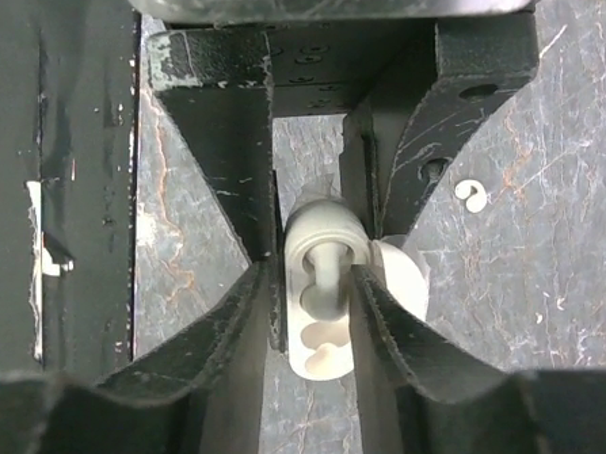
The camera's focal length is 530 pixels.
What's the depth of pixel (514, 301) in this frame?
469 mm
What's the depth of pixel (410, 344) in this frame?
89 mm
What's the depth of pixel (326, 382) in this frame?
447 mm
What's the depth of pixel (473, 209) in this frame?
438 mm
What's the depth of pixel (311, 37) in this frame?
102 mm
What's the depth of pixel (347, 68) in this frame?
127 mm
